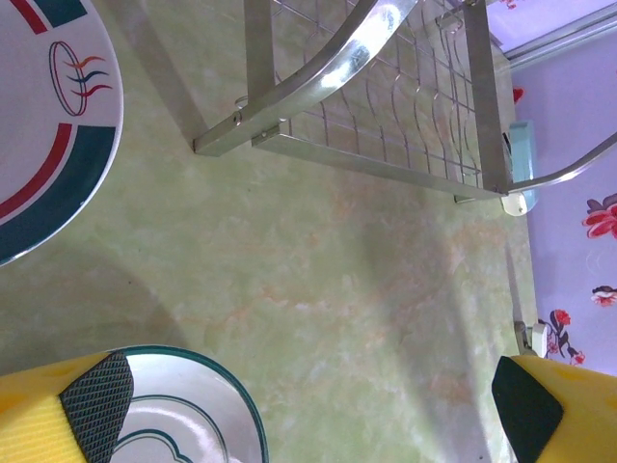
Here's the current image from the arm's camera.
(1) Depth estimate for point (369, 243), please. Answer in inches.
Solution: 15.1
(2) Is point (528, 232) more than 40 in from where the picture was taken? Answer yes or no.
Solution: no
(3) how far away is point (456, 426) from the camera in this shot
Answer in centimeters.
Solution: 45.3
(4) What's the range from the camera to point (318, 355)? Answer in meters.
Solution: 0.319
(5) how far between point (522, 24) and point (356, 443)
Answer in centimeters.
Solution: 77.7
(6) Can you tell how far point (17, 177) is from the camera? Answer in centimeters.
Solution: 18.6
